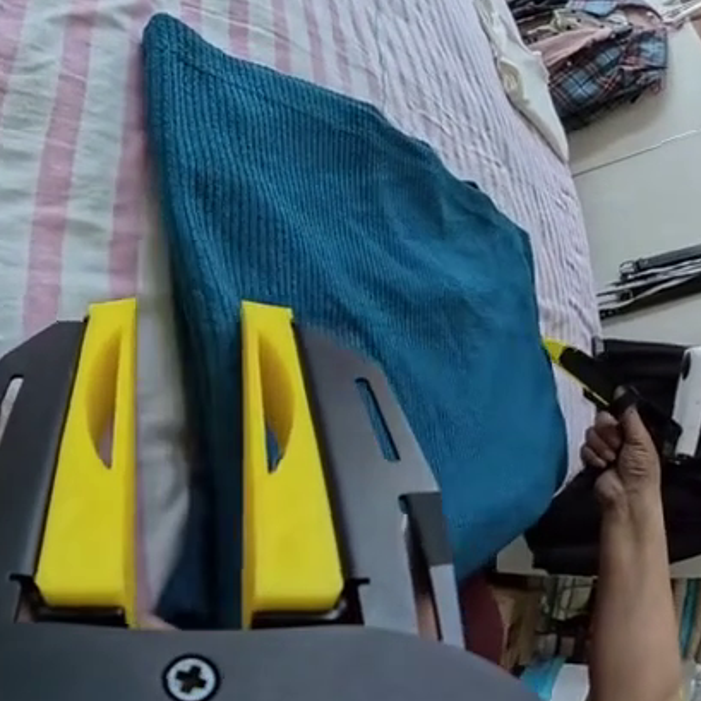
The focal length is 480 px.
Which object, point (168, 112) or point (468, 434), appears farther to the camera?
point (468, 434)

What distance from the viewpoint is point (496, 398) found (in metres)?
0.641

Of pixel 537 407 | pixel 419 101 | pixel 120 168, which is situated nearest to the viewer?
pixel 120 168

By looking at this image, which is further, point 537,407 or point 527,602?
point 527,602

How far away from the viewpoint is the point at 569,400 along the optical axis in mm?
1076

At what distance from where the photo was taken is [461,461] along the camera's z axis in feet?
1.698

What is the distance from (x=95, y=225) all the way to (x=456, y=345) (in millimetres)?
424

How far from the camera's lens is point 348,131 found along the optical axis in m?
0.445

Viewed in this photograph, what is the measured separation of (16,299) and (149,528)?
148 mm

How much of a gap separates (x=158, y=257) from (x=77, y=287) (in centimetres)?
6.2

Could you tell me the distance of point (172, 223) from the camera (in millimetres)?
272

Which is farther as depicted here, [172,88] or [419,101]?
[419,101]

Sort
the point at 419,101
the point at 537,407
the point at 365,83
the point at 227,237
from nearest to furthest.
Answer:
the point at 227,237 < the point at 365,83 < the point at 419,101 < the point at 537,407

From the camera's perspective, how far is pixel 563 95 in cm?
226.3

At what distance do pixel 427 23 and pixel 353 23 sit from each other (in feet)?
1.303

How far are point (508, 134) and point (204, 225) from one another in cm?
102.7

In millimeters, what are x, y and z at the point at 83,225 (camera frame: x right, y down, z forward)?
(-149, -72, 238)

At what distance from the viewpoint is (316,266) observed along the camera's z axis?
37.4cm

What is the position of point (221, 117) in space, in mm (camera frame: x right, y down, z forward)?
(-85, -170, 317)

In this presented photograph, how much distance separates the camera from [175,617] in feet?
0.797

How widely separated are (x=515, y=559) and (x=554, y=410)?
2007mm

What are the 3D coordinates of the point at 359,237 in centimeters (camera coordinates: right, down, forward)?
(1.1, -10.5, 45.3)

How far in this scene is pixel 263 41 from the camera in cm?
40.2
